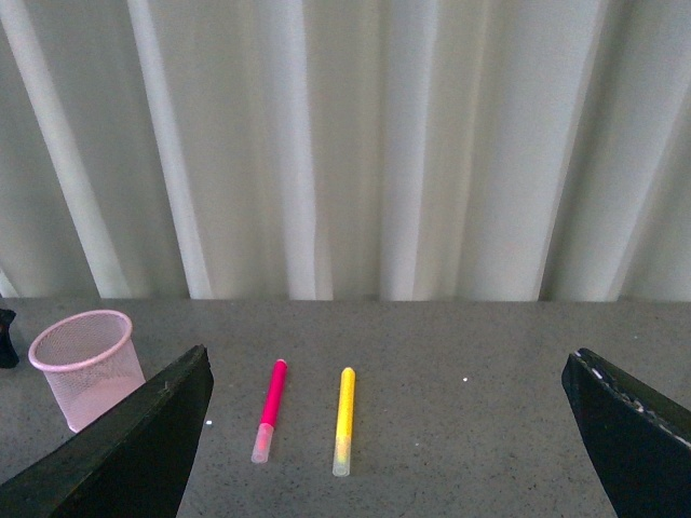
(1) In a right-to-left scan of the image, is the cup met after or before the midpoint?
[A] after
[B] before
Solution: [A] after
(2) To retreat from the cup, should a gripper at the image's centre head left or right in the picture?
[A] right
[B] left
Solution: [A] right
